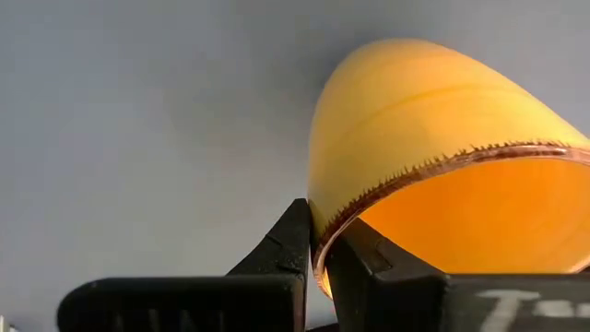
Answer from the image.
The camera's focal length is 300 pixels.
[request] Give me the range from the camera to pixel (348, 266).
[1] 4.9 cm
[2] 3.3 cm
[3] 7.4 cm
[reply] 3
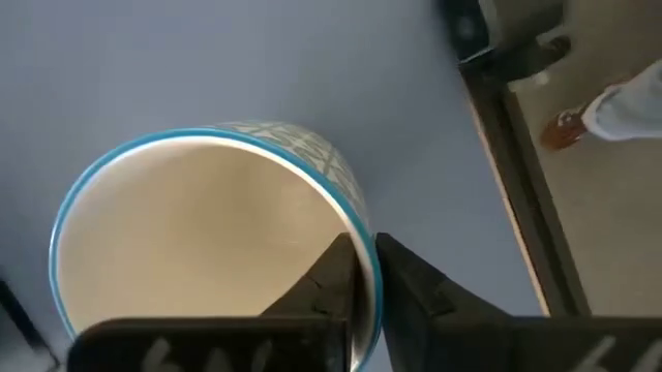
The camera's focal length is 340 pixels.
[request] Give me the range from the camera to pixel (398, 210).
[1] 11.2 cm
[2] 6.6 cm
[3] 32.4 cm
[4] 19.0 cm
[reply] 4
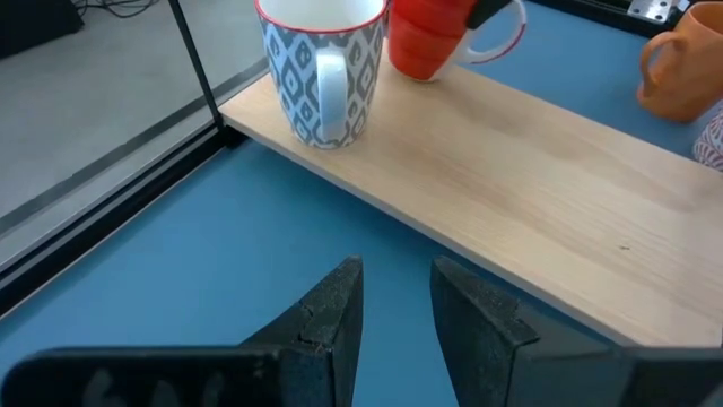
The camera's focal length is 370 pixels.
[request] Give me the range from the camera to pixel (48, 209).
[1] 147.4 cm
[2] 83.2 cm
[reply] 1
